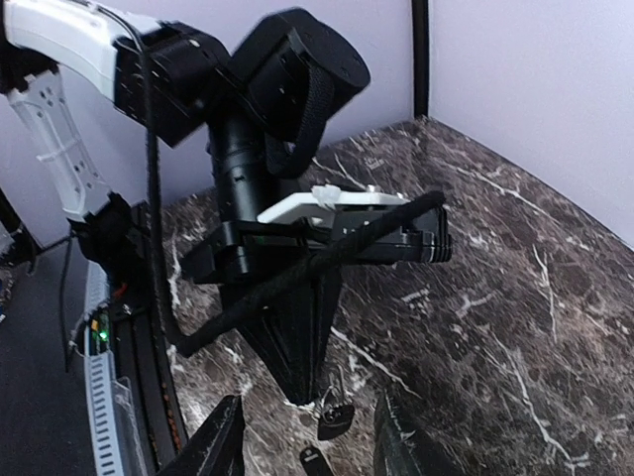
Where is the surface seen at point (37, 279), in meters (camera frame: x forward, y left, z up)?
(0.527, 0.540, -0.081)

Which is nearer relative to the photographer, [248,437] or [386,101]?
[248,437]

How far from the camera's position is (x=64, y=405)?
33.5 cm

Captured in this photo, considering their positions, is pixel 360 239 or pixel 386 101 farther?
pixel 386 101

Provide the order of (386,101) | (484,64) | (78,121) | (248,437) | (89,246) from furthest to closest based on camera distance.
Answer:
(386,101)
(484,64)
(78,121)
(89,246)
(248,437)

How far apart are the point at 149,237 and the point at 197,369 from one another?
0.293 metres

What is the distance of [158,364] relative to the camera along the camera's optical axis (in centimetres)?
38.7

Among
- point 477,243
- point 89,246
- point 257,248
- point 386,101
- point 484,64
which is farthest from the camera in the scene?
point 386,101

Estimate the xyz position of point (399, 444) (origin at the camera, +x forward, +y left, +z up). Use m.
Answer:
(0.070, -0.022, -0.050)

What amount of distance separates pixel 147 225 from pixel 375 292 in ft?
1.460

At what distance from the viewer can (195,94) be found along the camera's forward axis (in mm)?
191

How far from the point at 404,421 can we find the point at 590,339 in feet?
1.367

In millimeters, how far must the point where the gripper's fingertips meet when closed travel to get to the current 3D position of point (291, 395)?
95

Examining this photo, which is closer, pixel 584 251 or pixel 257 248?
pixel 257 248

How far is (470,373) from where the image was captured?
1.061 feet

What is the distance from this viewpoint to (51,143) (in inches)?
12.27

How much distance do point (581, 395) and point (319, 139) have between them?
0.391 metres

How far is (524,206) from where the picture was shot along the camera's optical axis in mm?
504

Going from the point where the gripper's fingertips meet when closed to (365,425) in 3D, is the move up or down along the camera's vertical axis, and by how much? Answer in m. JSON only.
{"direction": "down", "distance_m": 0.136}

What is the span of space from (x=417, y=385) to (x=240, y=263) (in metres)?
0.267

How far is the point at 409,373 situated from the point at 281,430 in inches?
5.86

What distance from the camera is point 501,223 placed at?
48.3cm

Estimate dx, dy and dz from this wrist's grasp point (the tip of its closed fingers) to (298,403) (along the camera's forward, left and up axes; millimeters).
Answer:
(85, 5, -42)

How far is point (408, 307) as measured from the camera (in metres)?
0.402

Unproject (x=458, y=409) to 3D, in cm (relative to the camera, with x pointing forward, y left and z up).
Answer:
(29.8, -15.6, -17.6)

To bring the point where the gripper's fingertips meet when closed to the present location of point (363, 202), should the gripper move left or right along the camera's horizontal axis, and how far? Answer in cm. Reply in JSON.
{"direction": "right", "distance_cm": 2.4}

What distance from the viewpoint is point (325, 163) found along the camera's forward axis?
0.677 metres
